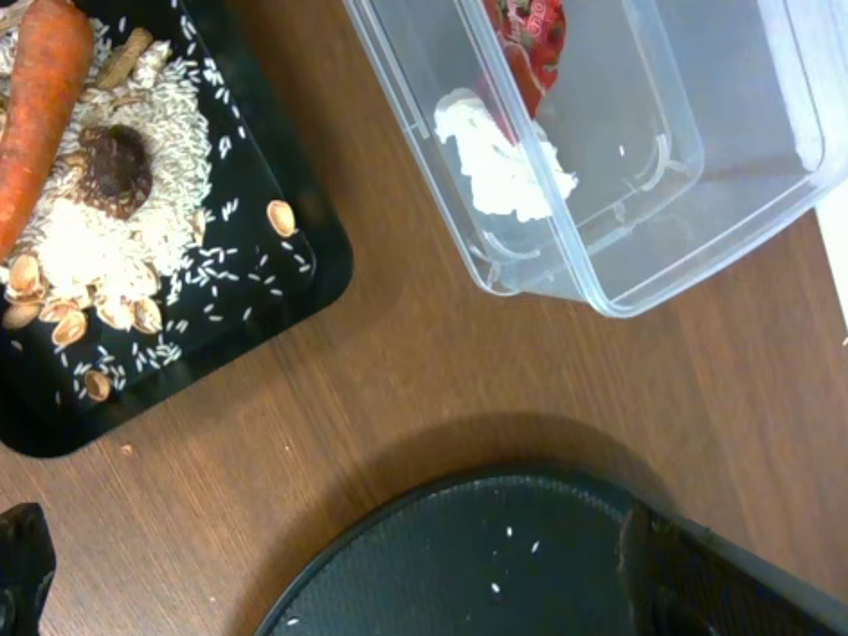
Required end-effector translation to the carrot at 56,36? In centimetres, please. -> 12.6 left, then 7.4 up, then 21.7 forward
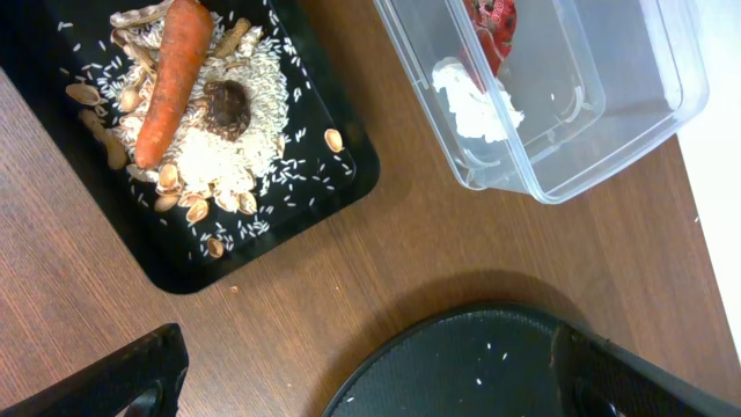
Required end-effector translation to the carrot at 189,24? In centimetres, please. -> 12.6 left, then 7.3 up, then 21.6 forward
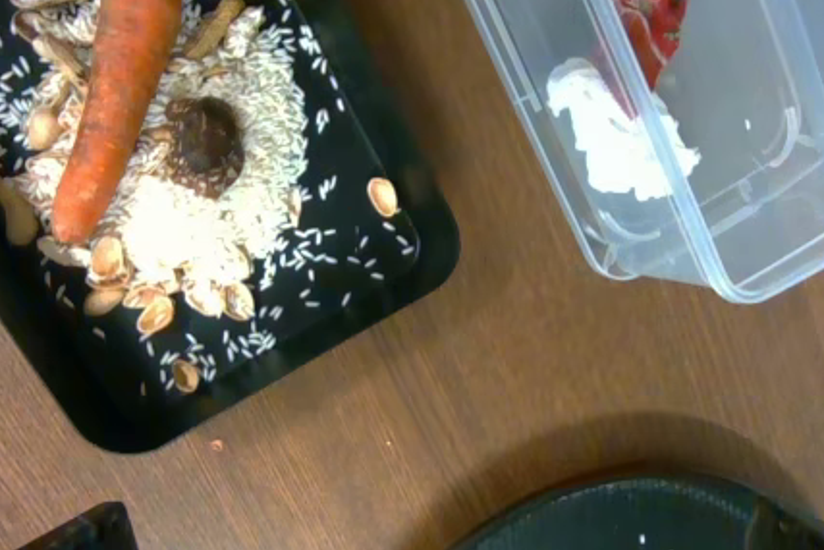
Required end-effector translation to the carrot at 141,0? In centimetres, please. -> 12.6 left, then 7.5 up, then 21.7 forward
